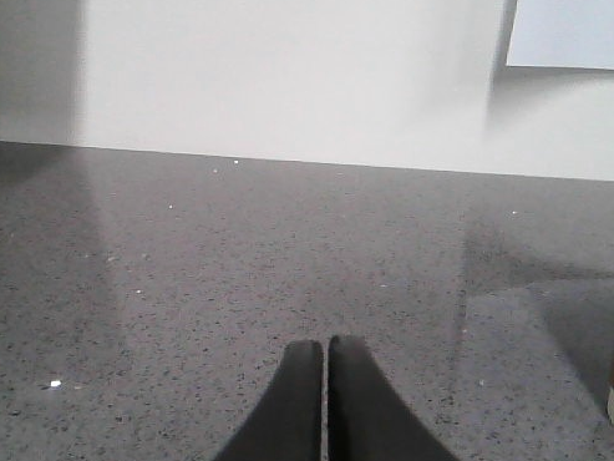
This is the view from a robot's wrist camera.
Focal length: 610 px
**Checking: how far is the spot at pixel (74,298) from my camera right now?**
about 14.6 in

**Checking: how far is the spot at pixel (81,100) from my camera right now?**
about 26.2 in

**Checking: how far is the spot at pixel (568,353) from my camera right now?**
about 13.2 in

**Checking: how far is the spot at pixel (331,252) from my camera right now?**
about 17.5 in

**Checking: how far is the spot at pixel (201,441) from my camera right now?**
about 10.3 in

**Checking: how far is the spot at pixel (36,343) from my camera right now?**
about 12.8 in

